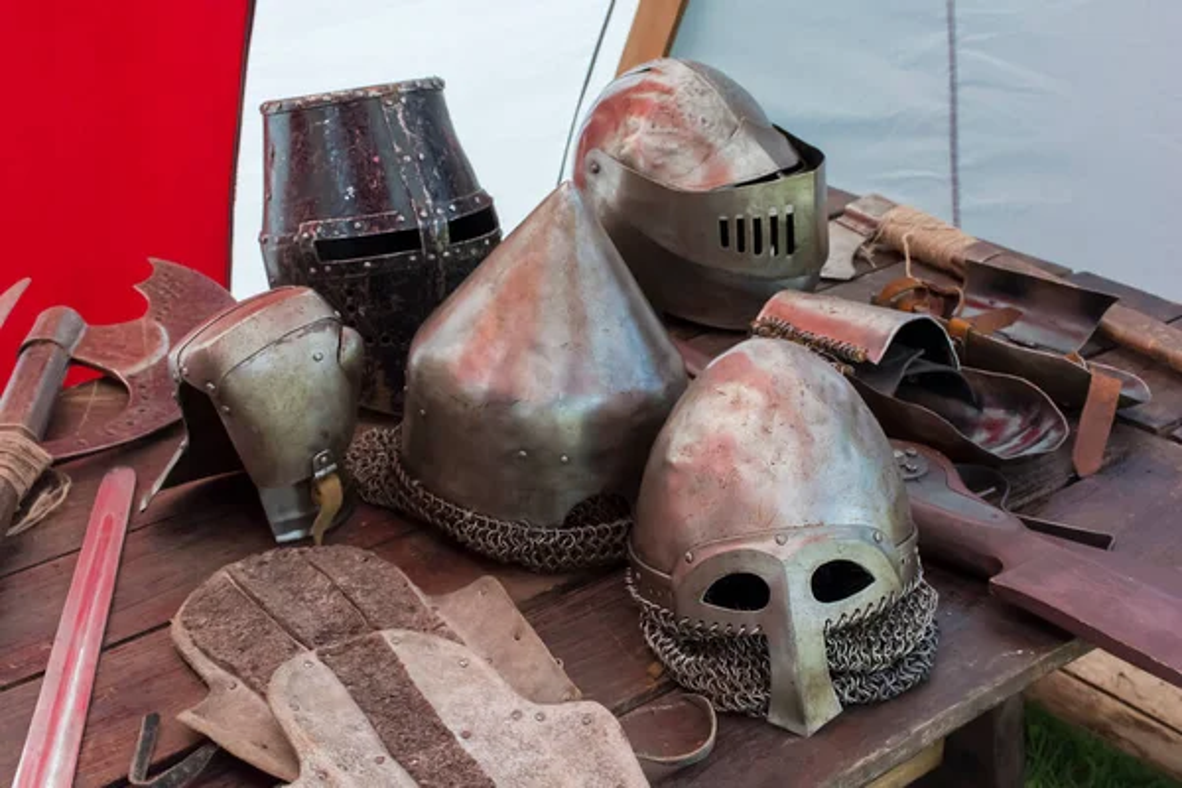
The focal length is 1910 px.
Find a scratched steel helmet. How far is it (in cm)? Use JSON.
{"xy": [779, 544], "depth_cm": 137.1}
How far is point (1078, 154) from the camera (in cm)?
244.8
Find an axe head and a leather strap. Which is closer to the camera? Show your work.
Axe head: at (142, 357), depth: about 192.2 cm
Leather strap: at (1096, 422), depth: about 171.3 cm
Depths: 171.3 < 192.2
Closer: leather strap
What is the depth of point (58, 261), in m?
2.437
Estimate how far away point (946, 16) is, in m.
2.535
